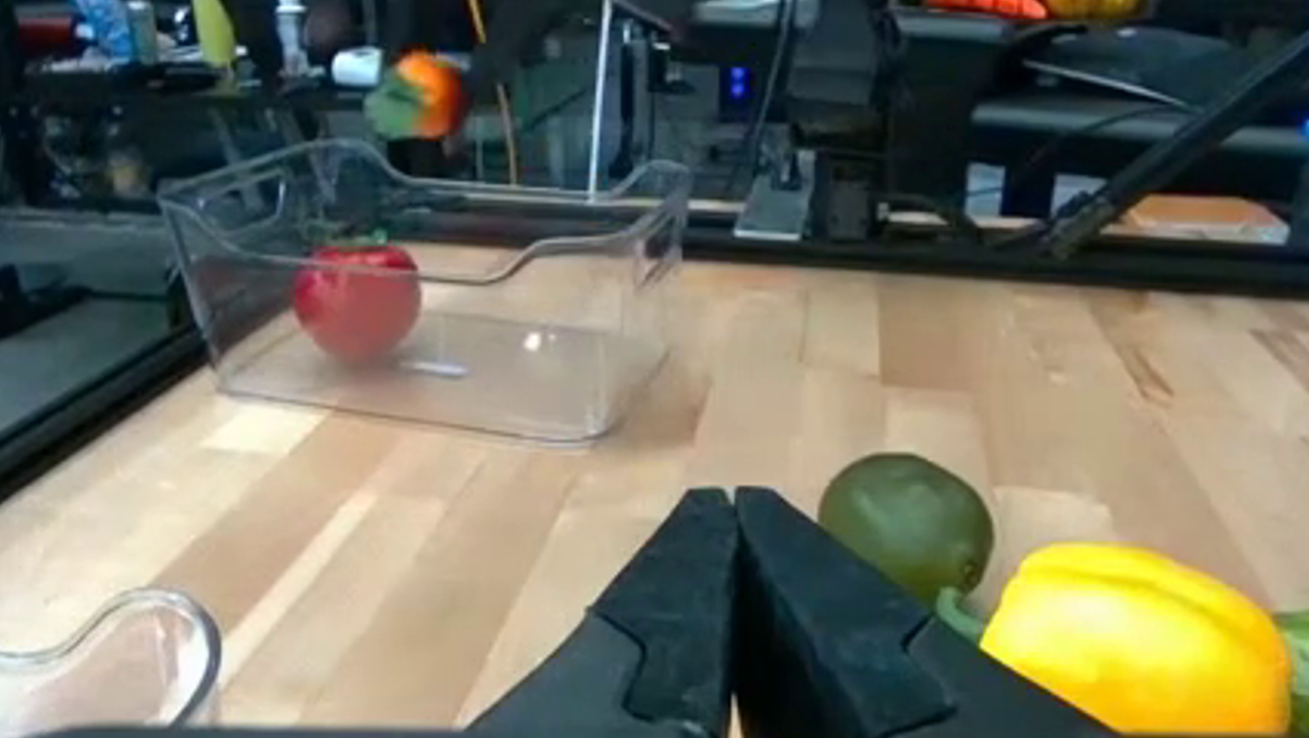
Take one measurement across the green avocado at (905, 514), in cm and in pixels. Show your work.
True size ≈ 6.2 cm
Endpoints: (846, 471), (983, 570)
Size in pixels = √((983 − 846)² + (570 − 471)²) = 169 px
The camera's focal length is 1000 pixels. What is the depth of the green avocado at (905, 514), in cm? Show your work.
Depth = focal length × true size ÷ size in pixels = 1000 × 6.2 ÷ 169 = 36.7 cm
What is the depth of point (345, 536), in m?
0.42
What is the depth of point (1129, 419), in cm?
52.2
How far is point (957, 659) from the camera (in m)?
0.07
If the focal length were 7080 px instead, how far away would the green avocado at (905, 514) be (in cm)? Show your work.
Depth = focal length × true size ÷ size in pixels = 7080 × 6.2 ÷ 169 = 259.7 cm
